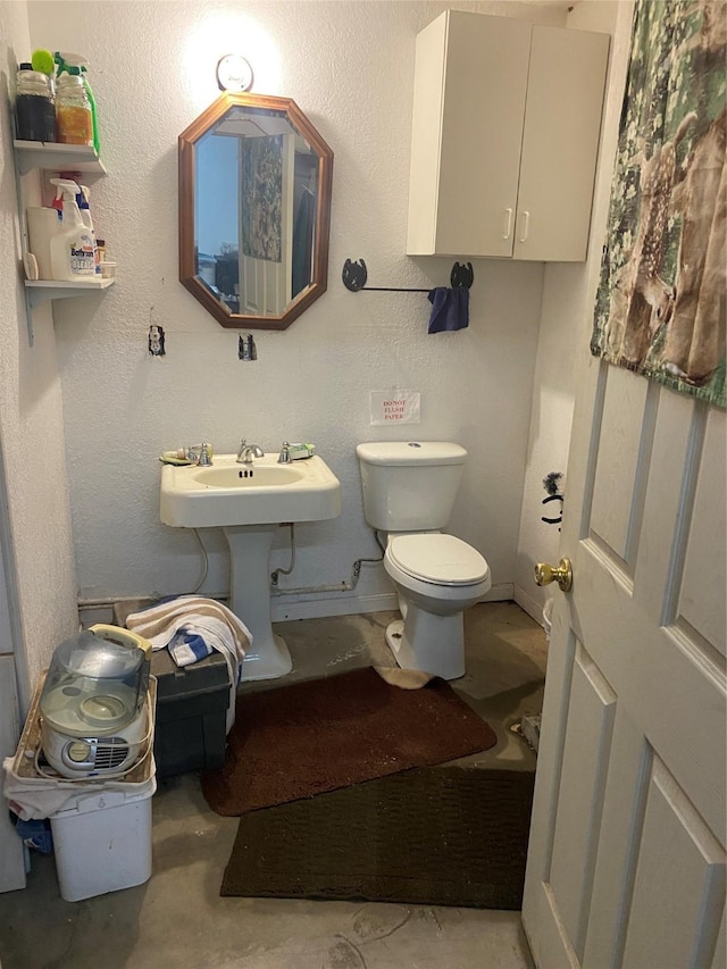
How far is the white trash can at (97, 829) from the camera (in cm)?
162.7
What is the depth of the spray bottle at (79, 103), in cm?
190.6
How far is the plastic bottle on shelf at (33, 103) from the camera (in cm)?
175.2
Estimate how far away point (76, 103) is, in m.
1.816
